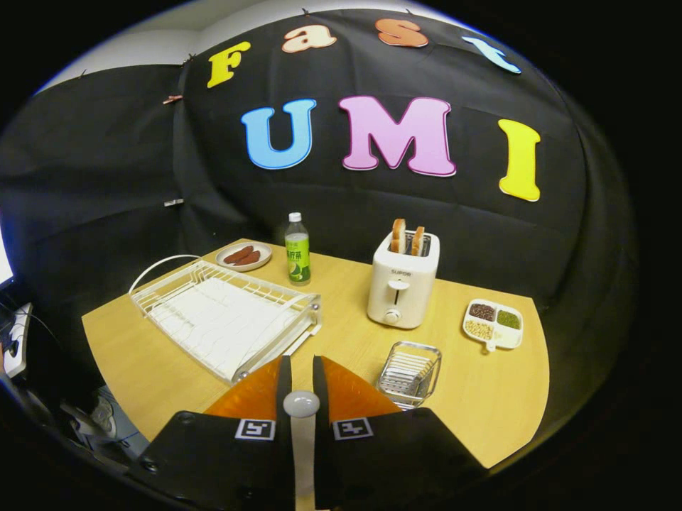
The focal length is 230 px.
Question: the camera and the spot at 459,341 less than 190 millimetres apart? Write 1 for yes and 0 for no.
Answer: 0

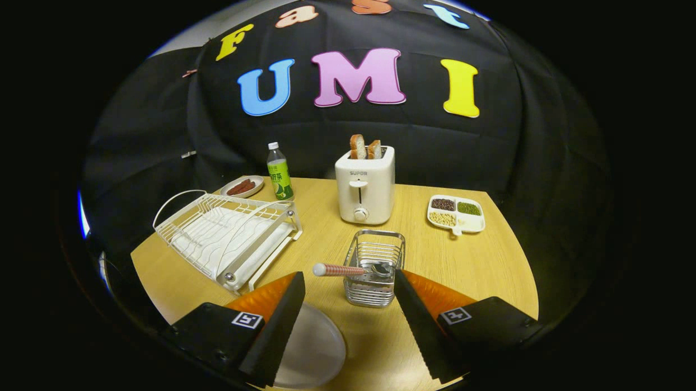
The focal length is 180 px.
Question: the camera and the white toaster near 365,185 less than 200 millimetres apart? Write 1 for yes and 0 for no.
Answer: 0

